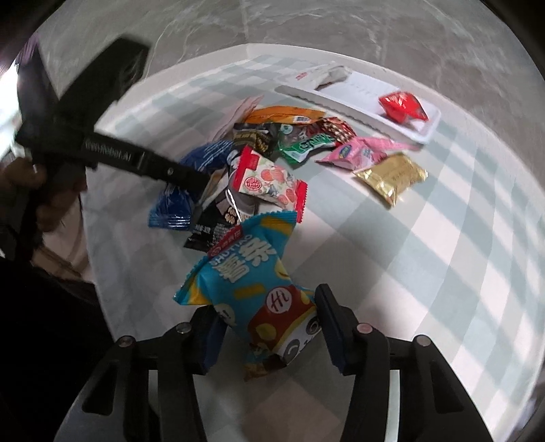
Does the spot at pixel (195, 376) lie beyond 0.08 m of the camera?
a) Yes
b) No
a)
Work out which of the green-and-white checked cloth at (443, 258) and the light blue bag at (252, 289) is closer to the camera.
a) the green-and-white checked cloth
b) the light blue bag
b)
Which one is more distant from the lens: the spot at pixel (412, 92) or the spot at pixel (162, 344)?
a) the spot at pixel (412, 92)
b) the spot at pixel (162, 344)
a)
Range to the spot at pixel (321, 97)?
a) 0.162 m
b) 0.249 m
b)
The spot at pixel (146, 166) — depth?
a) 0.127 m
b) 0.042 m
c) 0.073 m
a)
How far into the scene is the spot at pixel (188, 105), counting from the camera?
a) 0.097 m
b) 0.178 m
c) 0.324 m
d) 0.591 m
c)
